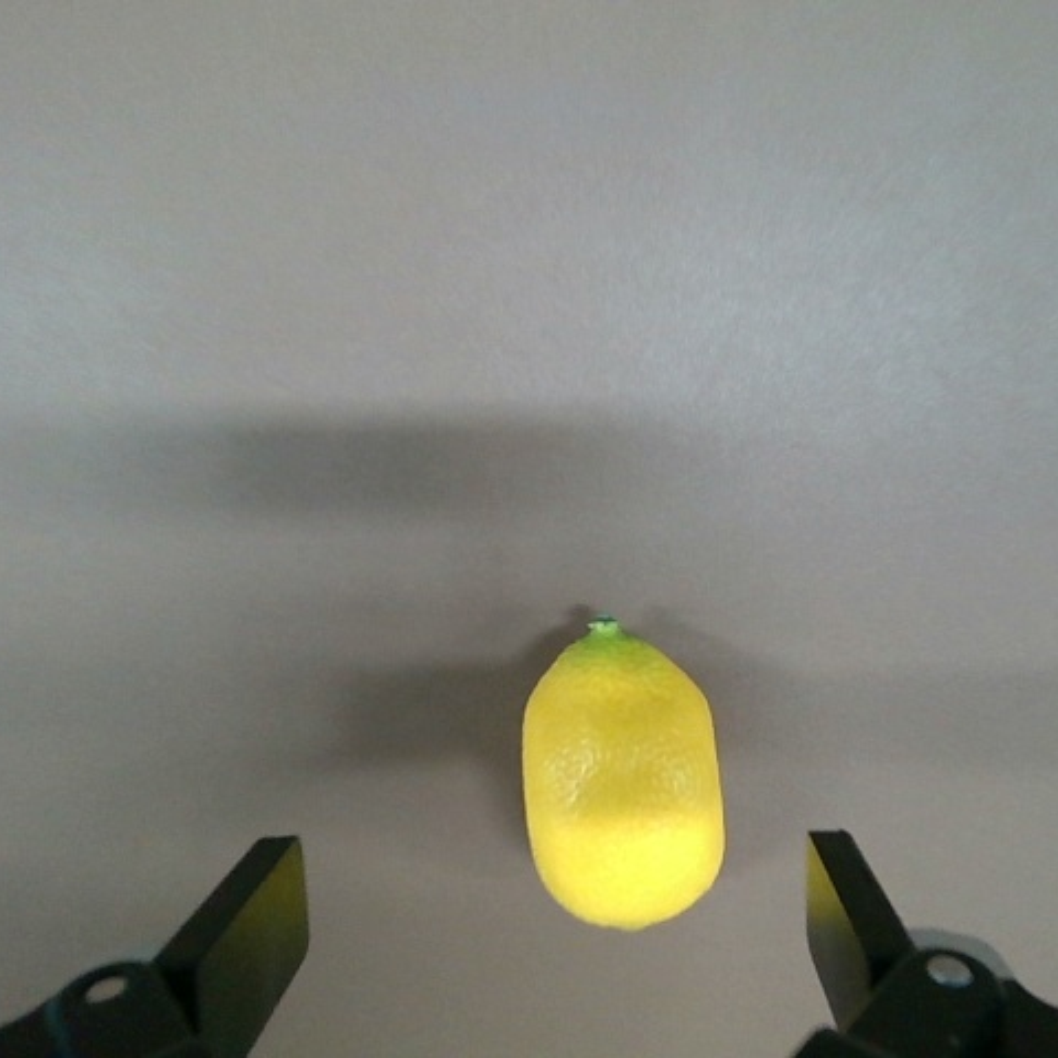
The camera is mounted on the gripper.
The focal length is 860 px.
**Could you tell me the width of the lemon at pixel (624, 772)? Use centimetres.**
5.3

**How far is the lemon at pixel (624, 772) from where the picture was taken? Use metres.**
0.217

